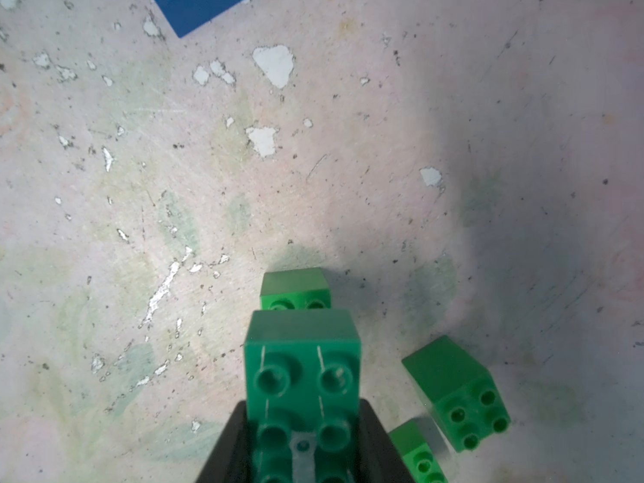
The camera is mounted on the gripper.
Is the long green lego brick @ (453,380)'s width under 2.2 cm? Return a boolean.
False
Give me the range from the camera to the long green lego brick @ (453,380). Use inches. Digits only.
5.8
